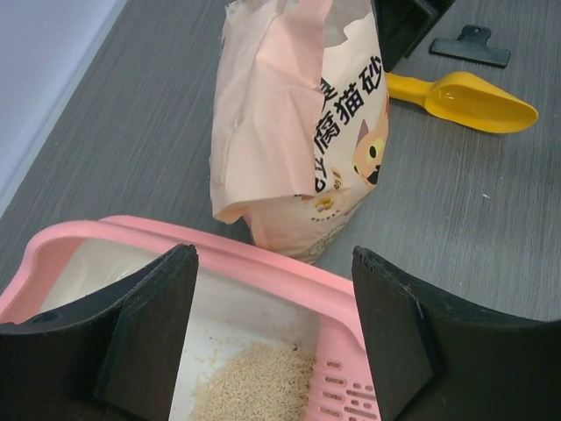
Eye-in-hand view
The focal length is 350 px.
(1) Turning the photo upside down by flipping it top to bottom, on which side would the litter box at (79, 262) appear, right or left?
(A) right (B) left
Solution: B
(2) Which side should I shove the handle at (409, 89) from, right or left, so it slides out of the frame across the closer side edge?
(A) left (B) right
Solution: A
